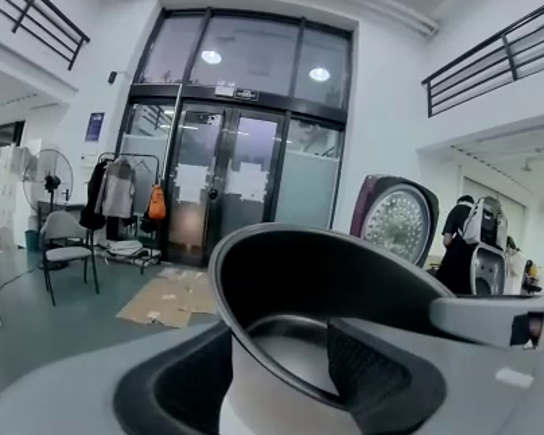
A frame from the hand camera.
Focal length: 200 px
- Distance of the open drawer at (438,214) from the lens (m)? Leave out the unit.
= not in the image
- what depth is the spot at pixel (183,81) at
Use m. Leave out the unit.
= 2.73
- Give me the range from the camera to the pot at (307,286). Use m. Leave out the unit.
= 0.17
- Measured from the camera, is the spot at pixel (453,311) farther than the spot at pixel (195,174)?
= no
